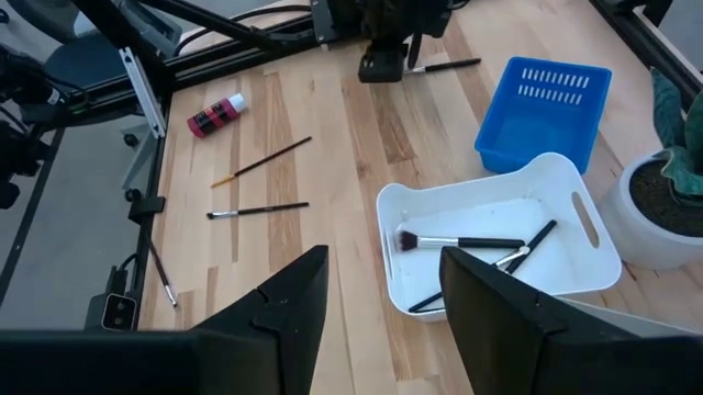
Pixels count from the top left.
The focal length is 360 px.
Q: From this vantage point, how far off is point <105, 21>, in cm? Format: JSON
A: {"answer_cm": 54.3}
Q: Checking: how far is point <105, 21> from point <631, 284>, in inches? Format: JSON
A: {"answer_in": 30.4}
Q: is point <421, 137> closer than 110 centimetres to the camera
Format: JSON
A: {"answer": true}
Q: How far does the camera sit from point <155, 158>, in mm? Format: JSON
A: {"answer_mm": 603}
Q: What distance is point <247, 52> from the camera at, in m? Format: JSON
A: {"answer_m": 0.658}
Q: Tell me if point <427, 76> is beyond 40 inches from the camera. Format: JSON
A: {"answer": false}
